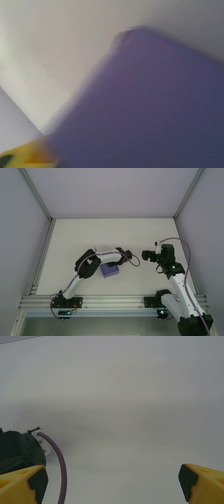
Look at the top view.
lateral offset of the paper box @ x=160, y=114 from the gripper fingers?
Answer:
1.8 cm to the right
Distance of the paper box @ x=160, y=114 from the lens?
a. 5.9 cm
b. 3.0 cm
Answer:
a
